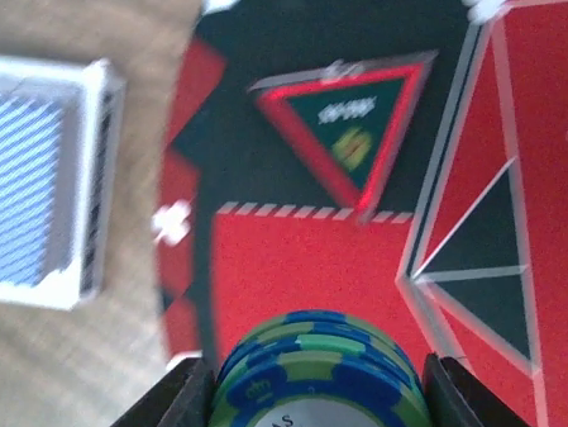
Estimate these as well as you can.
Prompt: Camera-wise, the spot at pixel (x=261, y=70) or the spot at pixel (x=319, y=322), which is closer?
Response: the spot at pixel (x=319, y=322)

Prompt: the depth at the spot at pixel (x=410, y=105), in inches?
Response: 7.4 inches

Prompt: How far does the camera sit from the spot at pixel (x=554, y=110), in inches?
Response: 7.2 inches

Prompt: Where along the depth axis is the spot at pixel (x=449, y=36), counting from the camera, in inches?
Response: 7.4 inches

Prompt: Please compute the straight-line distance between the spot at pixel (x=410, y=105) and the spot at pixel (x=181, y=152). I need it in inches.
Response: 3.6 inches

